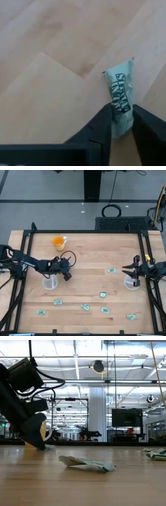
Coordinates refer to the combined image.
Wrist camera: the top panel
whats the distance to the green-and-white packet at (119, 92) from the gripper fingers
1.5 cm.
